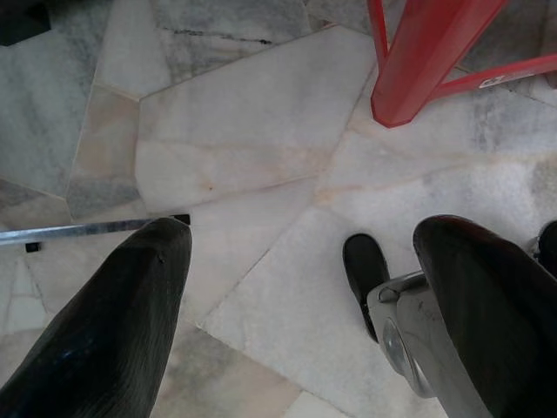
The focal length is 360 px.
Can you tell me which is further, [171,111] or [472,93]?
[171,111]

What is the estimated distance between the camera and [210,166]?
668 mm

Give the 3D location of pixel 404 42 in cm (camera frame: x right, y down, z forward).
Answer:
(13.5, -18.7, 39.4)

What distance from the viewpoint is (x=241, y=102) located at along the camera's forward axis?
0.658 metres

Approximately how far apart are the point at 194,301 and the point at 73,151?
393 millimetres

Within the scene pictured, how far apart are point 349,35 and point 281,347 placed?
1.884ft

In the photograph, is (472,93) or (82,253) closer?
(472,93)

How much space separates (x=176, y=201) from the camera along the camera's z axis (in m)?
0.679

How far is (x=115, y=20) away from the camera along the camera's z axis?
0.697m

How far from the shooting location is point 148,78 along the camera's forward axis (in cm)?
68.6

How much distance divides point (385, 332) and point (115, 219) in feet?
1.877

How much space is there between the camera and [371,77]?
62.1cm

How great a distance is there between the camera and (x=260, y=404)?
65.3cm

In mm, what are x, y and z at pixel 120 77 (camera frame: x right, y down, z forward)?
(-323, -262, 696)

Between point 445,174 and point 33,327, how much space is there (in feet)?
2.859

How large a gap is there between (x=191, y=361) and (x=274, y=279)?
0.755 ft

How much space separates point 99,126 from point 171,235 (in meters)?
0.728

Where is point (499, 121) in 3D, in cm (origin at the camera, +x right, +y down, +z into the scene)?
(36.5, -14.9, 59.9)

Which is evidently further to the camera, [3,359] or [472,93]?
[3,359]

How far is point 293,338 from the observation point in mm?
642

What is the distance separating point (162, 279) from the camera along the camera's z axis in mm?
75
